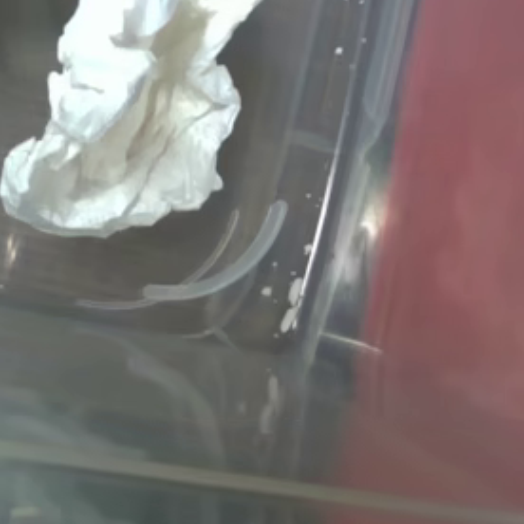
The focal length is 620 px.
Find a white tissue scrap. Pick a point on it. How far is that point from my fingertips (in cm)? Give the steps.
Where the fingertips would meet: at (177, 492), depth: about 9.5 cm
White tissue scrap: at (116, 168), depth: about 11.5 cm
Ahead = object depth - fingertip depth = 11.5 - 9.5 = 2.0 cm
Right of the fingertips: about -1.1 cm
Down from the fingertips: about -5.4 cm
Straight-line distance = sqrt(ahead^2 + right^2 + down^2) = sqrt(2.0^2 + (-1.1)^2 + (-5.4)^2) = 5.9 cm
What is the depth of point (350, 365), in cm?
14.5
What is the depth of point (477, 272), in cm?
15.7
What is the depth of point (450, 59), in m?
0.15
